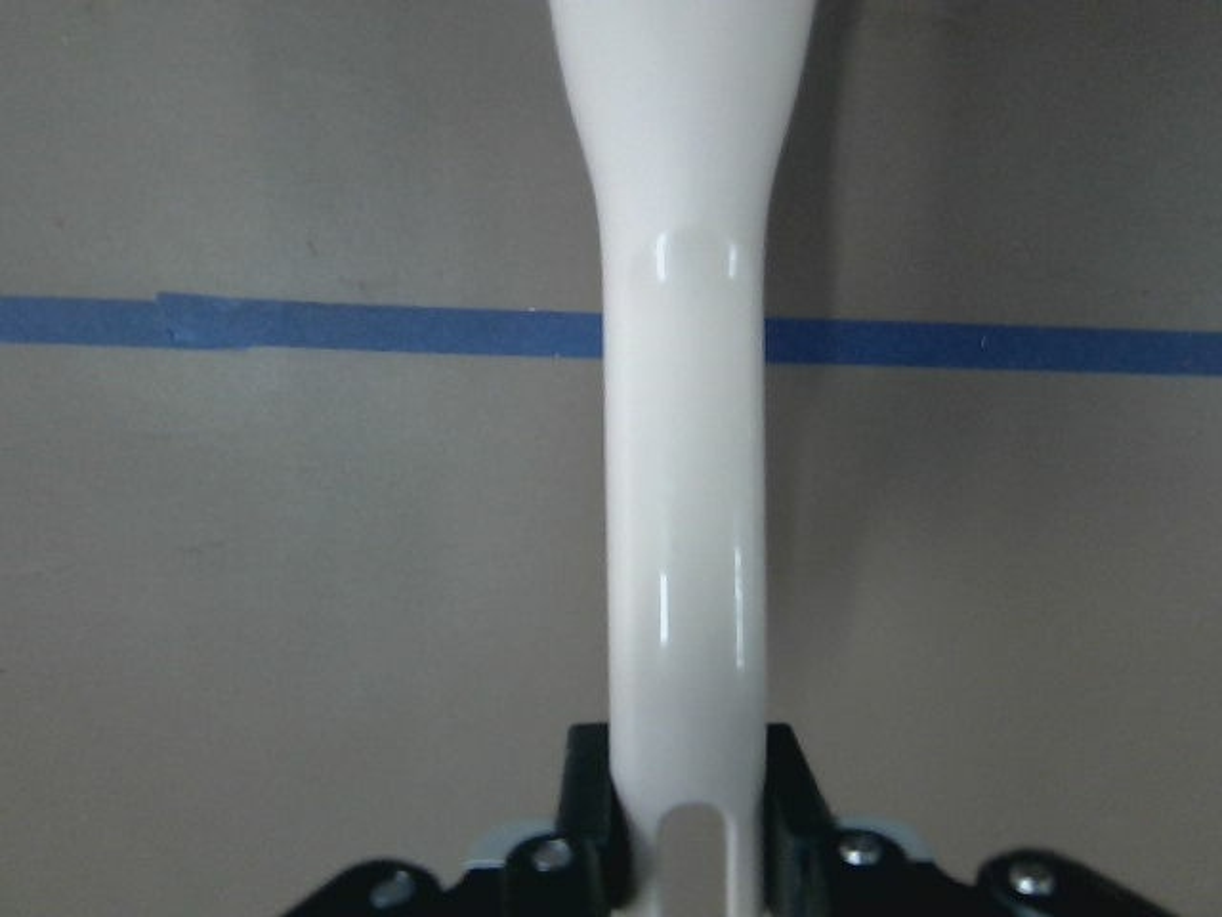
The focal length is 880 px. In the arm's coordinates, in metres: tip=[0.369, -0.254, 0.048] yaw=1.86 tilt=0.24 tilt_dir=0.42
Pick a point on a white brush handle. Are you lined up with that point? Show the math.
White brush handle: at (680, 85)
Going straight down, the gripper lands at: (682, 784)
Error right in the image ~ -0.002 m
Error up in the image ~ 0.117 m
Image right, in the arm's axes = (cos(yaw), sin(yaw)) = (cos(1.86), sin(1.86)) = (-0.285, 0.958)
Image up, in the arm's axes = (-sin(yaw), cos(yaw)) = (-0.958, -0.285)
Move = error right * image right + error up * image up = -0.002 * (-0.285, 0.958) + 0.117 * (-0.958, -0.285) = (-0.112, -0.035) m
Goal = tip + move = (0.369, -0.254) + (-0.112, -0.035) = (0.257, -0.289) m
Length of the move = sqrt((-0.112)**2 + (-0.035)**2) = 0.117 m
Lined up (within 0.02 m)? 0.117 >= 0.02, so no
